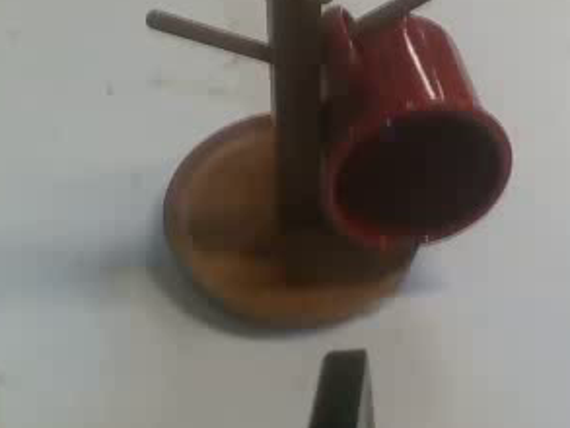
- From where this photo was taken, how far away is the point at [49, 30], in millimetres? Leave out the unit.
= 794
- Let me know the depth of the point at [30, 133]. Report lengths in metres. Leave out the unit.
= 0.737
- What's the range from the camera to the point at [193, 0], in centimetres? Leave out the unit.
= 81.0
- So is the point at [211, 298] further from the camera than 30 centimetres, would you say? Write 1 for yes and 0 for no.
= 1
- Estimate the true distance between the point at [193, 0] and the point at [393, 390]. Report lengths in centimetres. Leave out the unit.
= 32.8
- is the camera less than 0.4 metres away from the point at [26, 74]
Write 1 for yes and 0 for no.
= 0
